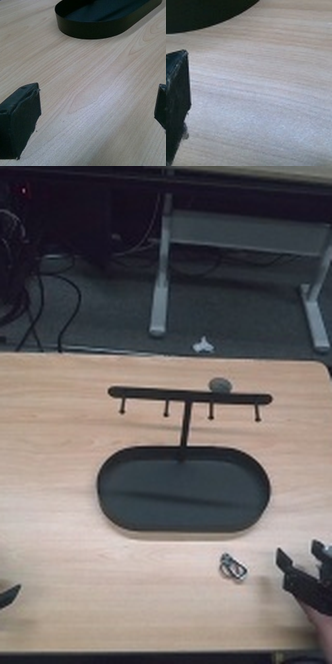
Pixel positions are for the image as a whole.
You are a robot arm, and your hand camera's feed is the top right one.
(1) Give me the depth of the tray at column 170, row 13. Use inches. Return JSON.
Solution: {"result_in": 6.3}
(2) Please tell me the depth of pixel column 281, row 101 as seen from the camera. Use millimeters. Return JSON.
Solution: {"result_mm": 142}
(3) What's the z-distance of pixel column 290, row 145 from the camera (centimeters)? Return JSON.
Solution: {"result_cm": 13.0}
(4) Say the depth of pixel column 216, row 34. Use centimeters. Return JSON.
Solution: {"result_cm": 17.1}
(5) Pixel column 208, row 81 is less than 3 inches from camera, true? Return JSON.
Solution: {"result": false}
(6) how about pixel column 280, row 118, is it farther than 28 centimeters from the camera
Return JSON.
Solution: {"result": false}
